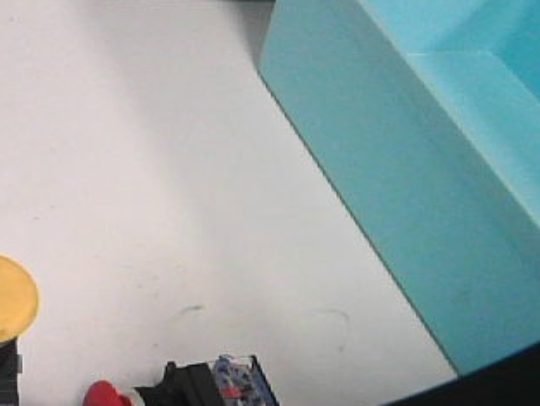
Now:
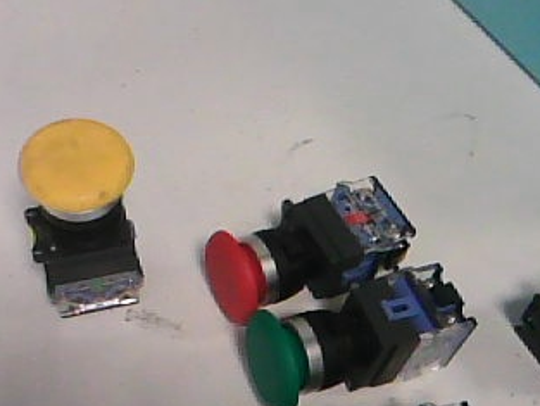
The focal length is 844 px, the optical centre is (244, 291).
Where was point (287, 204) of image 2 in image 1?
[170, 366]
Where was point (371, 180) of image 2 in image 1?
[251, 358]
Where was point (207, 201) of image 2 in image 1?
[95, 346]
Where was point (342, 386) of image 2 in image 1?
out of view
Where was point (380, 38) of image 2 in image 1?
[279, 229]
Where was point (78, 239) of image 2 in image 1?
out of view
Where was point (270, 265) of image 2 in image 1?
out of view
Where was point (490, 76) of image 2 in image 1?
[368, 284]
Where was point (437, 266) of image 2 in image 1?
out of view
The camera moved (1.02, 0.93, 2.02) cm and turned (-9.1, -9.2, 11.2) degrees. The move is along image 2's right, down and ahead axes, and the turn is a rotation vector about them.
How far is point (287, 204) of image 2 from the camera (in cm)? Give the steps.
Match in image 1: (170, 366)
Lens distortion: small
Without the rotation = (170, 366) rotated by (9.1, 9.2, -11.2) degrees = (308, 232)
Parallax in y = 232 - 204 = 28 px
Pixels from centre = 232 - 291 = -59 px
Depth = (focal length * move down - pixels from centre * move ahead) / parallax = (844 * 0.93 - (-59) * 2.02) / 28 = (784.92 - (-119.18)) / 28 = 904.1 / 28 = 32.3 cm
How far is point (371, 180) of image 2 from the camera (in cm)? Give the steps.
Match in image 1: (251, 358)
Lens distortion: small
Without the rotation = (251, 358) rotated by (9.1, 9.2, -11.2) degrees = (387, 208)
Parallax in y = 208 - 180 = 28 px
Pixels from centre = 208 - 291 = -83 px
Depth = (focal length * move down - pixels from centre * move ahead) / parallax = (844 * 0.93 - (-83) * 2.02) / 28 = (784.92 - (-167.66)) / 28 = 952.58 / 28 = 34.0 cm
